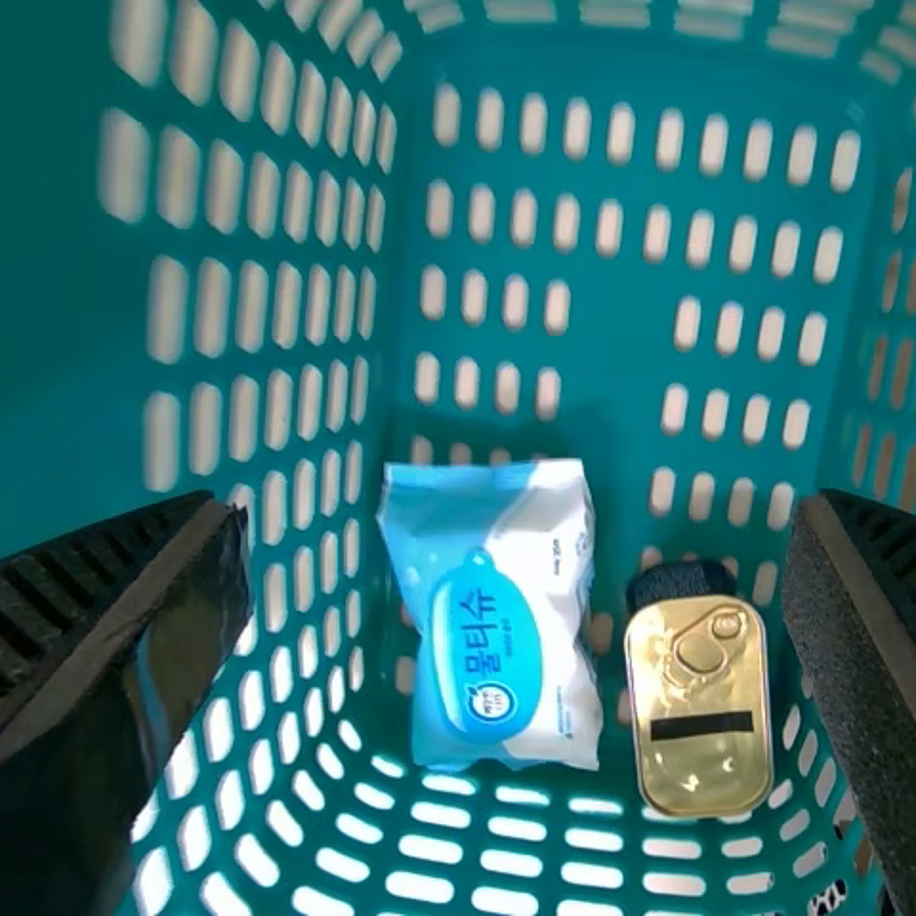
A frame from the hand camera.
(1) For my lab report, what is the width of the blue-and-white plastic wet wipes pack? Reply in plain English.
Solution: In reality, the blue-and-white plastic wet wipes pack is 69 millimetres wide.
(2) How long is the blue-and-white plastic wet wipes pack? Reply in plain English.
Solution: In the real world, the longest dimension of the blue-and-white plastic wet wipes pack is about 122 millimetres.
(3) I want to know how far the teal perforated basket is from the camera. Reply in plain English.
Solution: The distance between the lens and the teal perforated basket is 328 millimetres.
